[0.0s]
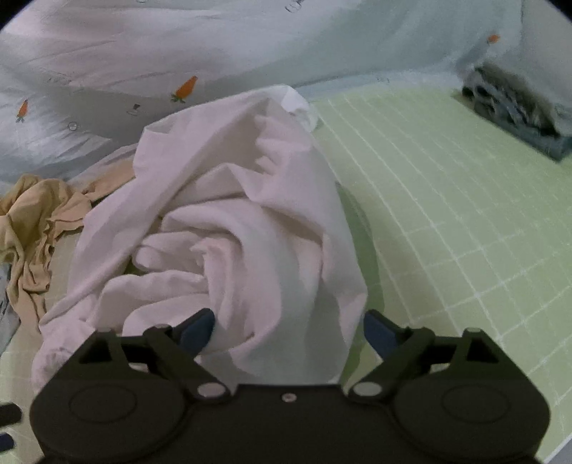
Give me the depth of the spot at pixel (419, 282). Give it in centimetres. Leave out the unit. 21.5
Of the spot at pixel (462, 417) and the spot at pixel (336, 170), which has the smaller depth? spot at pixel (462, 417)
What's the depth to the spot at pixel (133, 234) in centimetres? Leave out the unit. 20.7
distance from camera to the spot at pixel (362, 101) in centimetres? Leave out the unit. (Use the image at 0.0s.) 47.5
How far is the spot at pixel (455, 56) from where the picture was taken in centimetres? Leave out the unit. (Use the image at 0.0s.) 49.1
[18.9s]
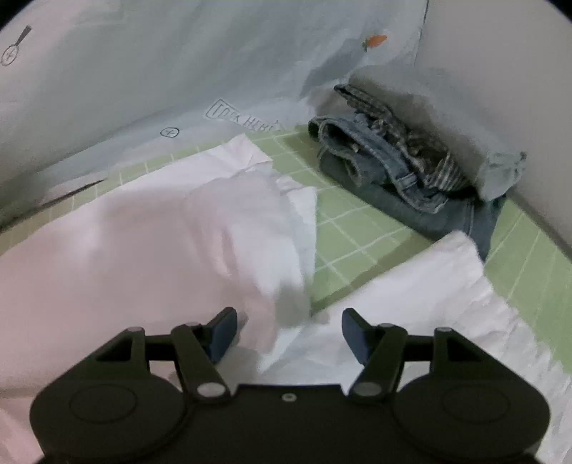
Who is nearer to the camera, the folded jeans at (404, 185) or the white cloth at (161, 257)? white cloth
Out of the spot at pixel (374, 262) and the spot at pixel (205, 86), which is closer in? spot at pixel (374, 262)
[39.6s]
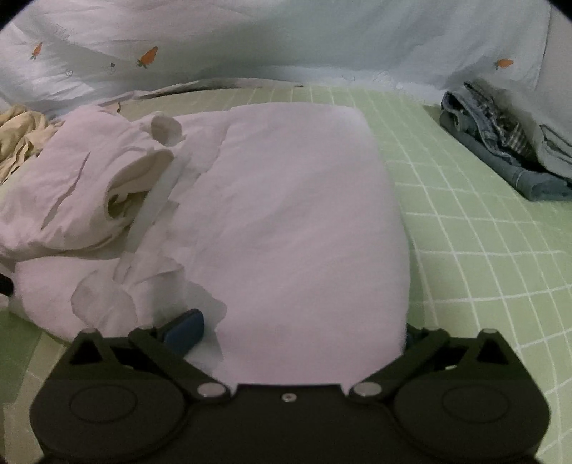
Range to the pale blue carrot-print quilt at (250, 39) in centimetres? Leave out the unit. 41.4
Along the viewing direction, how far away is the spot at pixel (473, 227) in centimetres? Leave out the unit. 22.2
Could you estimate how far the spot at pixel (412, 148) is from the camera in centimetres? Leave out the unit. 32.3
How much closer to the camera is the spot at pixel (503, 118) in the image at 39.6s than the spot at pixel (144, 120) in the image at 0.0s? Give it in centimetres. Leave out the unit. 16.9
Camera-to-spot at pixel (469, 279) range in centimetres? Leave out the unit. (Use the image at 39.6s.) 18.1
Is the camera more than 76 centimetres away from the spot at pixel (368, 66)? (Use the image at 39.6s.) no
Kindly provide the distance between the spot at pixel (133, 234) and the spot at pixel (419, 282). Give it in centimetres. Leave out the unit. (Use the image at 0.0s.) 25.8
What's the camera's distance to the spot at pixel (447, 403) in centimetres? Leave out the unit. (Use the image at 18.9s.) 4.4
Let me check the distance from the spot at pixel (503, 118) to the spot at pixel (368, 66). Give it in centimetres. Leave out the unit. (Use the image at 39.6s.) 32.0
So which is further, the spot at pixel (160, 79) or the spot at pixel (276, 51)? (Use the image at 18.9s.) spot at pixel (276, 51)
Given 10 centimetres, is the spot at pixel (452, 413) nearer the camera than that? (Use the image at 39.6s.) yes
